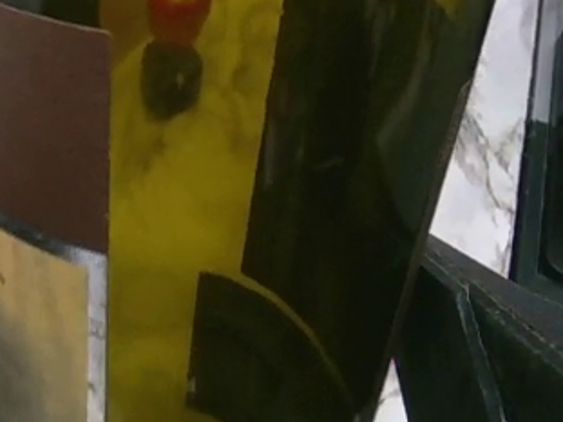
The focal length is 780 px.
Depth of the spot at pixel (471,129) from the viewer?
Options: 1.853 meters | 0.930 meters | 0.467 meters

0.467 meters

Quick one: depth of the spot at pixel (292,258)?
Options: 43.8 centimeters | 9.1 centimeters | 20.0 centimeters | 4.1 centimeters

9.1 centimeters

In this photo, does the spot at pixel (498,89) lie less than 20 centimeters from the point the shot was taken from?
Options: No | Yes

No

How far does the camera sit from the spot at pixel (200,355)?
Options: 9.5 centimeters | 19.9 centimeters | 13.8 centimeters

9.5 centimeters

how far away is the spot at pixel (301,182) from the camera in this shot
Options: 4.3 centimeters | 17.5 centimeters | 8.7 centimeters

8.7 centimeters

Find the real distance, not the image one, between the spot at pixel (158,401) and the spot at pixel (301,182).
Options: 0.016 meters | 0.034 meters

0.034 meters

